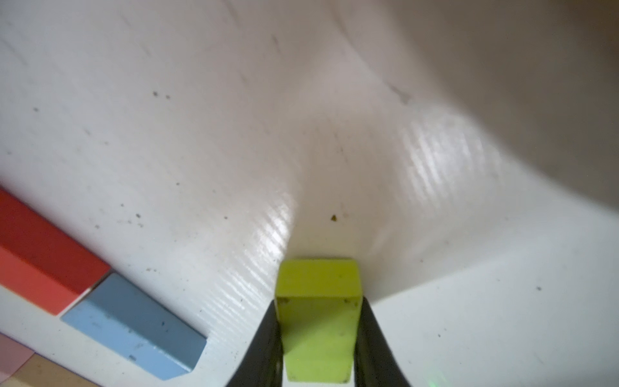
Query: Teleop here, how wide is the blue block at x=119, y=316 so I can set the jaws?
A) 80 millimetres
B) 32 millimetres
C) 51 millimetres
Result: B
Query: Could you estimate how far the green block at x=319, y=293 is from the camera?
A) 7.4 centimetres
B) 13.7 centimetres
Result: A
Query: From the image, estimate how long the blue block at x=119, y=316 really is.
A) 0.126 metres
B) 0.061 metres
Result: B
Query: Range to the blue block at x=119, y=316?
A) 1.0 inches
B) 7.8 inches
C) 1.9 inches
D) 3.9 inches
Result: D
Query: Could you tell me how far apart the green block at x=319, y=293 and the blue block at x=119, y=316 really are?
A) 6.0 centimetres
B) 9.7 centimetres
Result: B
